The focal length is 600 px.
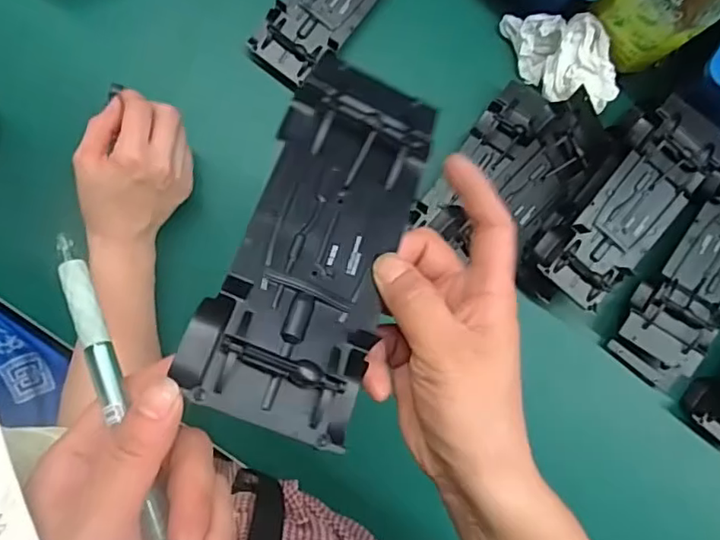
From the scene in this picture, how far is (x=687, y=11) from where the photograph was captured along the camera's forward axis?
44.3 centimetres

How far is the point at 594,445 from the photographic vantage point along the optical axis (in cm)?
60.5

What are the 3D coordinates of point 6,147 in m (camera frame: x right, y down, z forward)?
(-0.332, -0.115, 0.561)

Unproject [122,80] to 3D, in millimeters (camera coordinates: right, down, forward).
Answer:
(-220, -176, 555)

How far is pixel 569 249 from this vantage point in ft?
1.671

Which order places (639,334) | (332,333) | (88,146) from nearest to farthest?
(332,333) < (88,146) < (639,334)

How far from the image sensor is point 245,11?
54.2 centimetres

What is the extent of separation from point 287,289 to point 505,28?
417 mm

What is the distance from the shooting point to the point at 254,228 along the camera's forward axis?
259 millimetres

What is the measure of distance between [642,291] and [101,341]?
48.1cm

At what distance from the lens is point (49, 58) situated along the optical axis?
557mm

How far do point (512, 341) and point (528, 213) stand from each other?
27.8cm

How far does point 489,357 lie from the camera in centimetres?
25.3

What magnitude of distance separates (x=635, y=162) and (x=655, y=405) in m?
0.242

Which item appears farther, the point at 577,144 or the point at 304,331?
the point at 577,144

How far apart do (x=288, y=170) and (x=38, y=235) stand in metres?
0.400

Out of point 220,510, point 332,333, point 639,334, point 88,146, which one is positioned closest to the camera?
point 220,510

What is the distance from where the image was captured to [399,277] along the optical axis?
263mm

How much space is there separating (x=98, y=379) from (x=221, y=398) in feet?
0.165

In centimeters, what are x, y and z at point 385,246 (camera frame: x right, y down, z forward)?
(1.2, -1.1, 28.1)

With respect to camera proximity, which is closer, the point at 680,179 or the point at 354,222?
the point at 354,222

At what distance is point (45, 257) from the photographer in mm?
569

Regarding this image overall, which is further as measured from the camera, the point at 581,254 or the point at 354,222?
the point at 581,254
